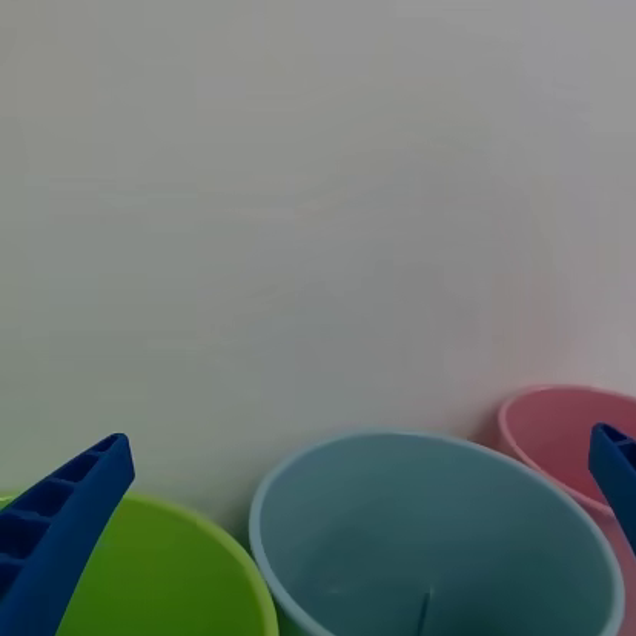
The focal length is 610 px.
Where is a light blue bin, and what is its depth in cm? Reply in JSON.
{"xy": [437, 596], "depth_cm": 35.9}
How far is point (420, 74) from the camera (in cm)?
32.0
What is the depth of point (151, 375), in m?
0.28
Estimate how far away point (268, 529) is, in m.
0.29
